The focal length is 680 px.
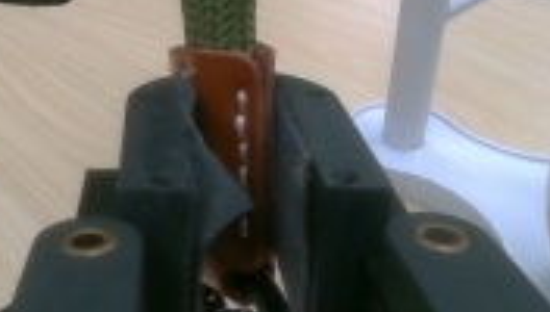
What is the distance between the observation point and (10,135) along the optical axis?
353 millimetres

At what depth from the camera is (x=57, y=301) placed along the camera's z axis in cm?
6.0

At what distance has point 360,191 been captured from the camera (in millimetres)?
78

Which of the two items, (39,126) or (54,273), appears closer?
(54,273)

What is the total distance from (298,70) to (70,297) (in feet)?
1.22

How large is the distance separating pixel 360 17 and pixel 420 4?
0.19 m

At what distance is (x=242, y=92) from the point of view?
3.63 inches

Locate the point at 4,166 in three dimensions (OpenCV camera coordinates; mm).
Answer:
(-138, 6, 334)

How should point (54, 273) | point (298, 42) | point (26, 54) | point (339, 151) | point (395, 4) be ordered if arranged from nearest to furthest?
point (54, 273) < point (339, 151) < point (26, 54) < point (298, 42) < point (395, 4)

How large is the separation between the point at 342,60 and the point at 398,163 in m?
0.12

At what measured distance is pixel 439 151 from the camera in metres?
0.34

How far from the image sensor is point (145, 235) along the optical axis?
73 mm

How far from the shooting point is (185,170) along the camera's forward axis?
0.08 m

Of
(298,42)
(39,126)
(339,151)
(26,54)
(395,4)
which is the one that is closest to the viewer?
(339,151)

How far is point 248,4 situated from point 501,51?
0.39m

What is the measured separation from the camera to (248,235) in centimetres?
9.5

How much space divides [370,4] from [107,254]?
0.45 m

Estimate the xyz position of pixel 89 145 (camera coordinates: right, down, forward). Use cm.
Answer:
(-9.9, -0.6, 35.2)

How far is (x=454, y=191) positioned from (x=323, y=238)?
251 millimetres

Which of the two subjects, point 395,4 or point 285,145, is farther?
point 395,4

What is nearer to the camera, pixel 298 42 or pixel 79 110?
pixel 79 110

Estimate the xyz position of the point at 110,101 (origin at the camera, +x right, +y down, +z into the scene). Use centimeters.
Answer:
(-9.6, -3.2, 38.5)

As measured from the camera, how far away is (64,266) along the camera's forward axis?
0.06 metres
